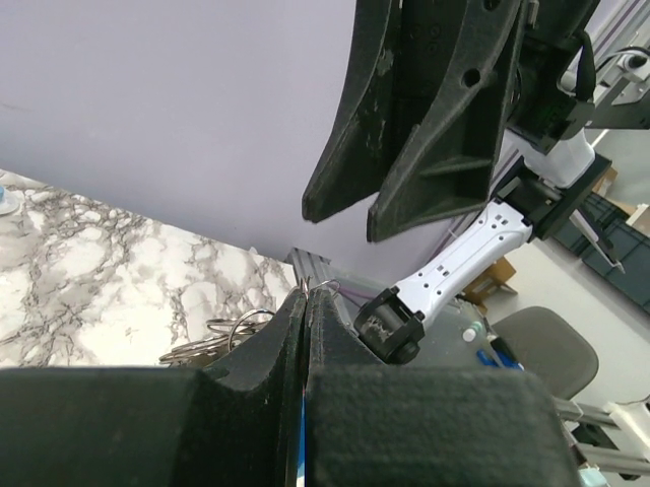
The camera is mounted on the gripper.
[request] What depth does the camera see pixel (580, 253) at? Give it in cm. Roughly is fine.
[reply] Approx. 232 cm.
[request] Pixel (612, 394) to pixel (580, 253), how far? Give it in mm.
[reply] Approx. 782 mm.
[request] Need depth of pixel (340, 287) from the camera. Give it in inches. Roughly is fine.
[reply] Approx. 31 in.
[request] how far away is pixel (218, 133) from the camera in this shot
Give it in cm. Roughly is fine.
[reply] Approx. 63 cm.
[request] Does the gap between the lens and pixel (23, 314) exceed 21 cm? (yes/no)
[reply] Yes.
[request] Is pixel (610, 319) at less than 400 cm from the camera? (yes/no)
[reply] Yes.
